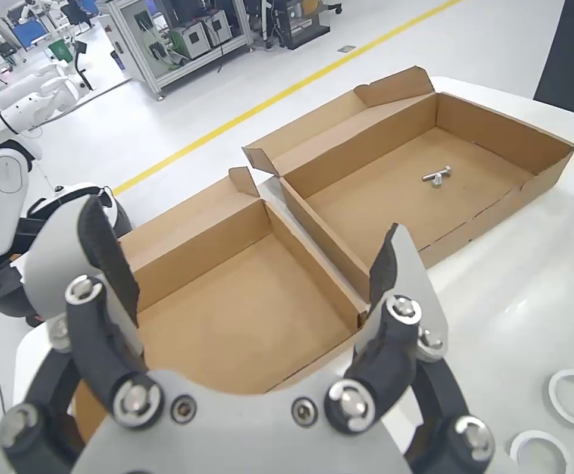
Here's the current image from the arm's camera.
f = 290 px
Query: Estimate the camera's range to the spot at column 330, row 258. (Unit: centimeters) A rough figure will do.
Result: About 40 cm.
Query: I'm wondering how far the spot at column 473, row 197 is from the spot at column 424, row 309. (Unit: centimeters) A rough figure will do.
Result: About 41 cm.
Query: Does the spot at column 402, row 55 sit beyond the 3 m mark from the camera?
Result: No.
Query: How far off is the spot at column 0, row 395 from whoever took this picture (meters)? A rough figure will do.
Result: About 1.11 m.
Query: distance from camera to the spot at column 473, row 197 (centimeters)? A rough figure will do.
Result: About 43 cm.
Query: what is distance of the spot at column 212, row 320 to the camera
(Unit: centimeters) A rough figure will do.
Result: About 39 cm.
